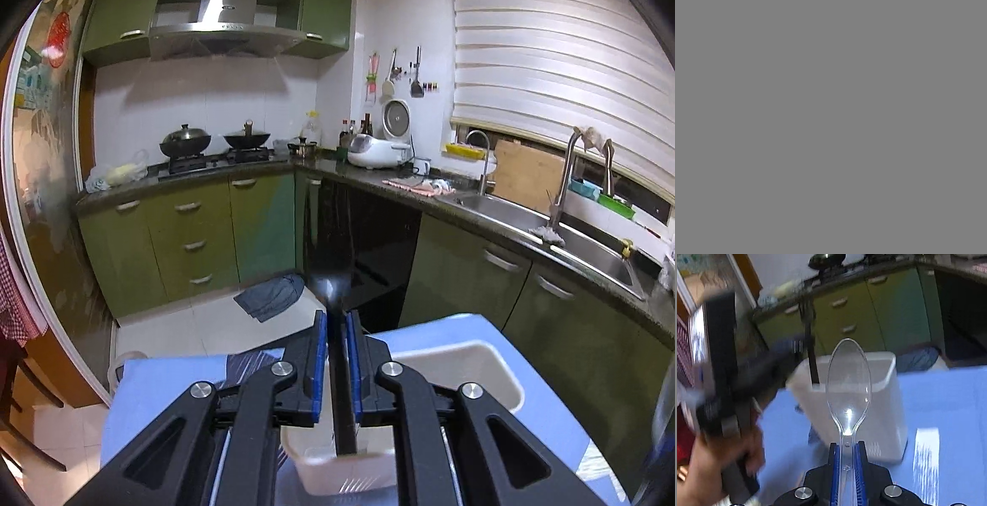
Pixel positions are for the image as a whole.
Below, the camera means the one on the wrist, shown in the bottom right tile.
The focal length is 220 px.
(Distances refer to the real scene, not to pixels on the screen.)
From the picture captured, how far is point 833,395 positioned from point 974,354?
3.854ft

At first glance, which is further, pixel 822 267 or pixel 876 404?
pixel 822 267

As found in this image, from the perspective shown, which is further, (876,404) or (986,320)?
(986,320)

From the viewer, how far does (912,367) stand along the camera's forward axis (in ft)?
5.48

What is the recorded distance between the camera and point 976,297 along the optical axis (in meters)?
0.78

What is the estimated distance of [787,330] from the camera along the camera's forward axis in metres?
1.64

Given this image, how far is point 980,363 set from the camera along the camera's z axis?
0.97 meters

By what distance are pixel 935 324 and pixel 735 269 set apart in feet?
5.46

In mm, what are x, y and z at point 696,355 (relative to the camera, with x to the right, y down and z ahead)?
(-128, -25, 177)

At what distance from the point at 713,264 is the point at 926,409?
5.220 ft

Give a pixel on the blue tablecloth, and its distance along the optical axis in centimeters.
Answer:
(969, 412), 32.6 centimeters

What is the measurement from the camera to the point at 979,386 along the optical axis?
0.36 m

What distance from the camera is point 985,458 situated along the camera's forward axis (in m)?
0.25

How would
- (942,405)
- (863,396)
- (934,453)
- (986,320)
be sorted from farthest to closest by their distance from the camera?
(986,320), (942,405), (934,453), (863,396)

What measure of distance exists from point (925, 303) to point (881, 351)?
55.0cm

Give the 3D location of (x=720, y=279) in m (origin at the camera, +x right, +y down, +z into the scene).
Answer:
(-0.795, -0.728, 1.288)

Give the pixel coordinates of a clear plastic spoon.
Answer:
(849,384)

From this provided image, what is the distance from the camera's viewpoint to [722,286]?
1.31 meters

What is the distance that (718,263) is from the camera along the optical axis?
1.29 m
